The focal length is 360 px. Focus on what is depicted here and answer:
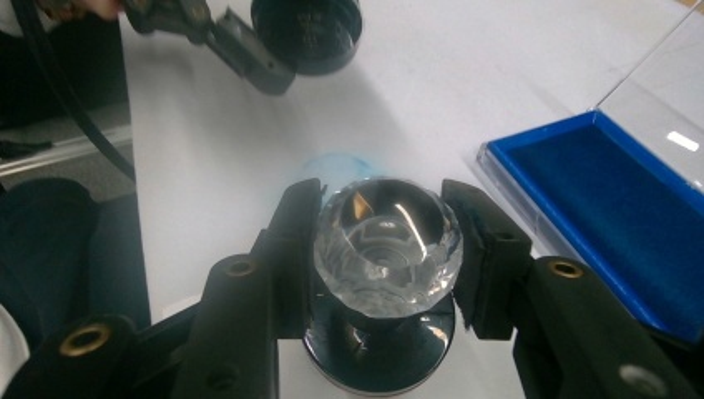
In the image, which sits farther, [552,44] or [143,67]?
[552,44]

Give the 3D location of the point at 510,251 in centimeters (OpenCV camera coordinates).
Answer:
(3.4, 1.1, 7.6)

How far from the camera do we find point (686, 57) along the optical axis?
291 mm

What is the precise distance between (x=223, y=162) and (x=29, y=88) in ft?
4.008

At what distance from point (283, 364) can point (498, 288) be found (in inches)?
4.08

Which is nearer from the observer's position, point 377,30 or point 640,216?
point 640,216

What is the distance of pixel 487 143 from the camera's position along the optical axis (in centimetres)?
20.6

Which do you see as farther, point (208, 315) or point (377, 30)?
point (377, 30)

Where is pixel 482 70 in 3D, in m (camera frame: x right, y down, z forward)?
(0.100, -0.099, 0.273)

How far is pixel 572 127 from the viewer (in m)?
0.217

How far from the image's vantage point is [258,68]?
16.1cm

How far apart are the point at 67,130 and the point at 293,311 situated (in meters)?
1.370

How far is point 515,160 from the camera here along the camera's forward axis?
19.9cm

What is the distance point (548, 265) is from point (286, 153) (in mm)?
170

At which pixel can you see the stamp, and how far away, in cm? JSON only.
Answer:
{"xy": [386, 238], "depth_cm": 8.5}

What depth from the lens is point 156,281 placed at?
16.8 cm

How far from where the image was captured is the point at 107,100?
3.598ft

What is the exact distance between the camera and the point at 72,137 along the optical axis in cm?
109.7
